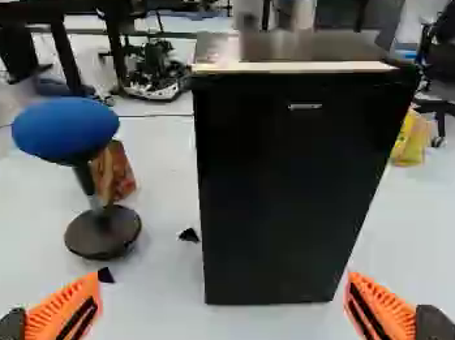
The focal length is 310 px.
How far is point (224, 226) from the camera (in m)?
0.87
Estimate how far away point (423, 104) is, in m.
2.16
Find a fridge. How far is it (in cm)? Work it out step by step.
Position in the image: (293, 180)
Edge pixels: (199, 185), (380, 181)
Apparent size = sqrt((380 - 199)^2 + (185 - 181)^2) = 181 px
Physical size: about 45.0 cm
Distance from the camera = focal length * physical size / apparent size = 310 * 45.0 / 181 = 77.1 cm
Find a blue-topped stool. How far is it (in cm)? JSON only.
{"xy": [65, 130], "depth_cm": 92.4}
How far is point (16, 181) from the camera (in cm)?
170.0
